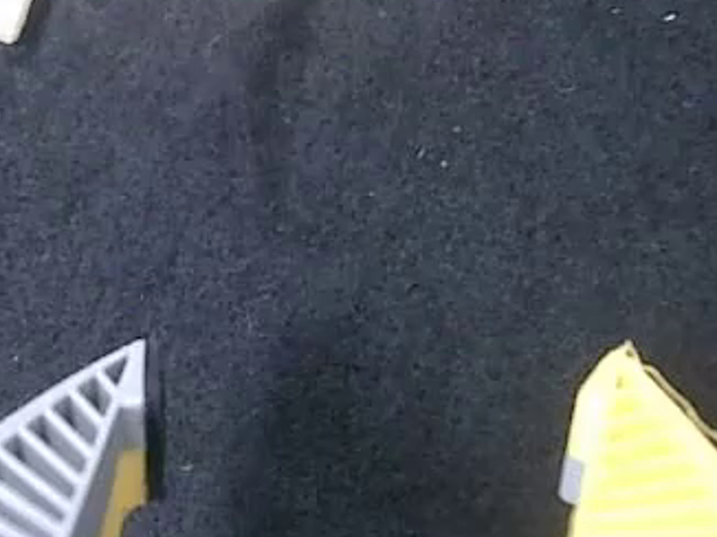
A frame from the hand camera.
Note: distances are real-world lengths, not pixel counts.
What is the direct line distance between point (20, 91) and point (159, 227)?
Approximately 3.2 centimetres.
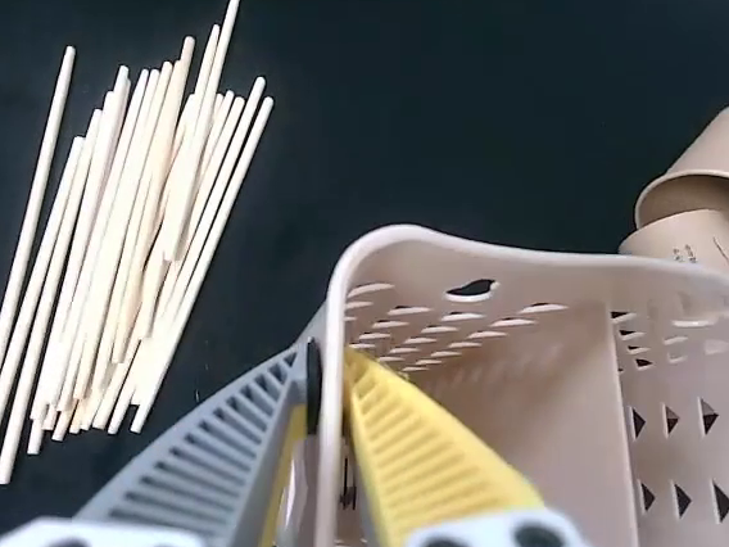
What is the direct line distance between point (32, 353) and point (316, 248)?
Approximately 14.4 centimetres.
